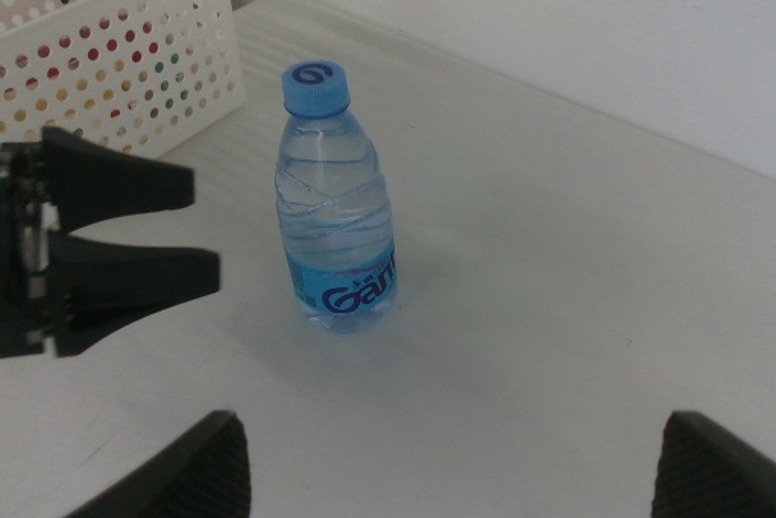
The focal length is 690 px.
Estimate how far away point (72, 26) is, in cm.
44.1
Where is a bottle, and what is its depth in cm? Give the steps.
Pixel: (336, 214)
Edges: (276, 205), (385, 183)
Size in pixels = √((385 − 276)² + (205 − 183)²) = 111 px
Actual size ≈ 5.9 cm
Distance from the camera = focal length × actual size / size in pixels = 690 × 5.9 / 111 = 36.7 cm
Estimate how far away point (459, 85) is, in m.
0.628
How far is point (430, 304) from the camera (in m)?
0.444
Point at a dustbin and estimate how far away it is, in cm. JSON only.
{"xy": [102, 69], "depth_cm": 47.6}
